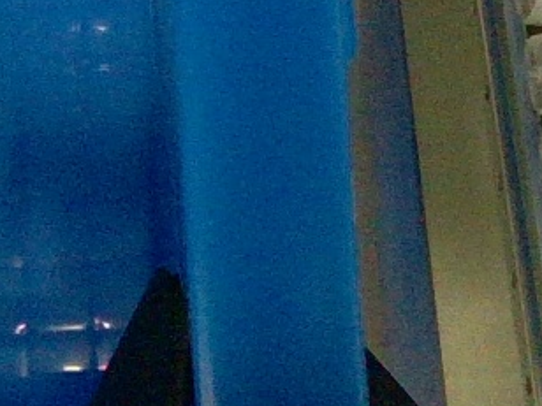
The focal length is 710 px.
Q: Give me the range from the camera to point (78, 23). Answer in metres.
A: approx. 0.222 metres
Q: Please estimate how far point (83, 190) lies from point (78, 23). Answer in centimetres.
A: approx. 5.5 centimetres
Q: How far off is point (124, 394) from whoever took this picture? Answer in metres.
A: approx. 0.072 metres
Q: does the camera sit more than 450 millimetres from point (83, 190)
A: no
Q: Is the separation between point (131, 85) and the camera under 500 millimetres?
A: yes
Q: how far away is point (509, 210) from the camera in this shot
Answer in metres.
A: approx. 0.261 metres
